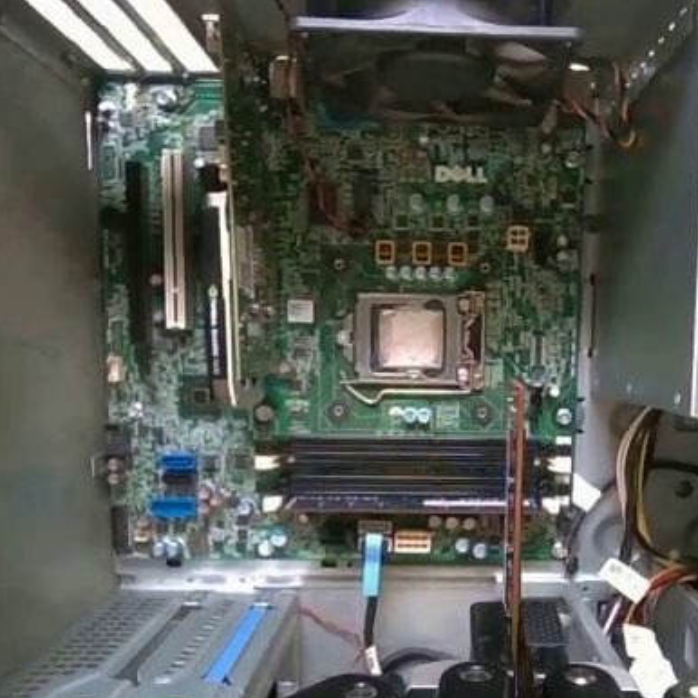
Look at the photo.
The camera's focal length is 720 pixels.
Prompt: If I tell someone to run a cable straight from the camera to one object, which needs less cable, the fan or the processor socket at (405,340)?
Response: the fan

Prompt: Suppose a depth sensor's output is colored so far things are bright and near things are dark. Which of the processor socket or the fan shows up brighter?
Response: the processor socket

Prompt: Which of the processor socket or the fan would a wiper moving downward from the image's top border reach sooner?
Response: the fan

